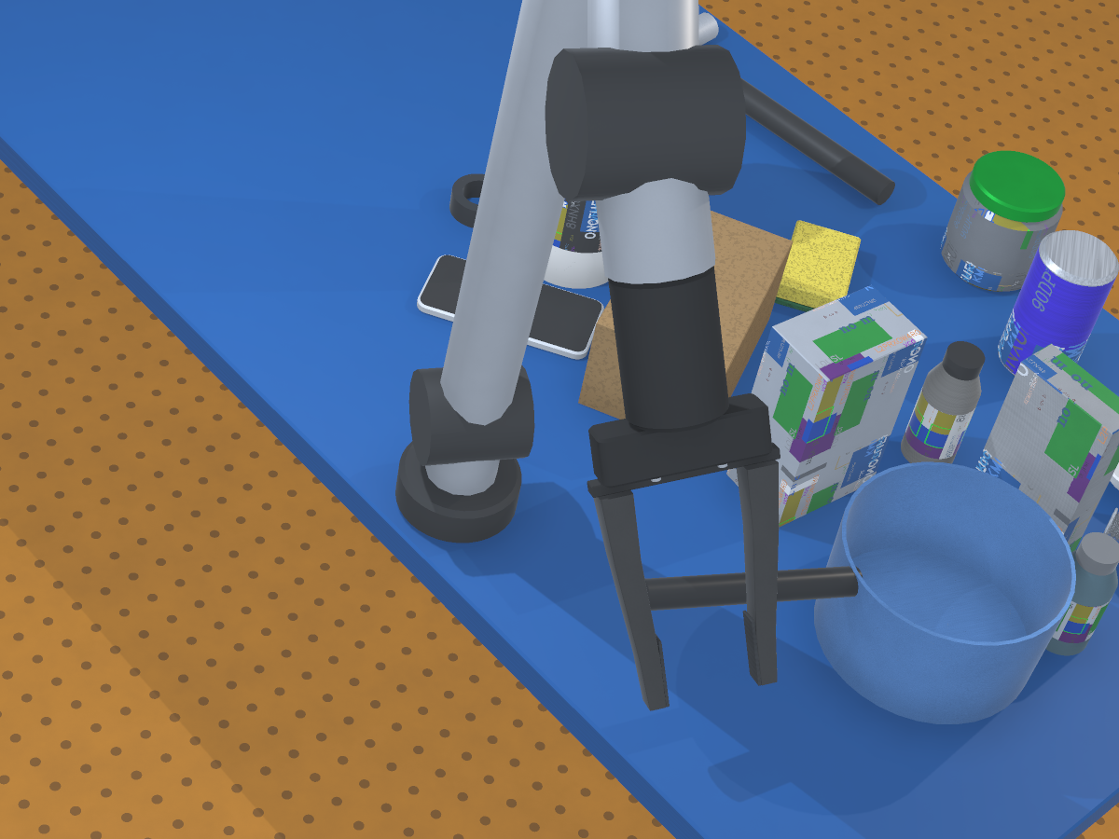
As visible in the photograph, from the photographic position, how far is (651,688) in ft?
3.593

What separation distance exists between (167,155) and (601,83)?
94.9cm

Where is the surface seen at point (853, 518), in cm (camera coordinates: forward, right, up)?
(159.4, 21.5, -7.3)

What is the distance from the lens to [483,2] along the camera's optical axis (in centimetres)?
207.6

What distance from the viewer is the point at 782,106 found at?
1.994 metres

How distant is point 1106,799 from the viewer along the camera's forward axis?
5.020 feet

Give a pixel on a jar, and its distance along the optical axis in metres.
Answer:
(1001, 219), 1.838 metres

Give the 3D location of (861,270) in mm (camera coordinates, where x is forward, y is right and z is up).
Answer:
(1887, 261, 129)

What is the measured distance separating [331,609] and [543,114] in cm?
111.1

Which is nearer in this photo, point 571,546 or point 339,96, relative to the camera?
point 571,546

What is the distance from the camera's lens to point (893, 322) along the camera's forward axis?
5.253 feet

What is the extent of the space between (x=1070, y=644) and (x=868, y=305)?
291mm

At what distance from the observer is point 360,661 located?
2271 mm

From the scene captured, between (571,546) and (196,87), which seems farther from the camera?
(196,87)

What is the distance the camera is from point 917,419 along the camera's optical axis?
1.707 meters

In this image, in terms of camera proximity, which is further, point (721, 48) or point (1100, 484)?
point (1100, 484)

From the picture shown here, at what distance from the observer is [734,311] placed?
169.0 centimetres

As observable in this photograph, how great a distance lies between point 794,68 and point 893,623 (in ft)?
5.742
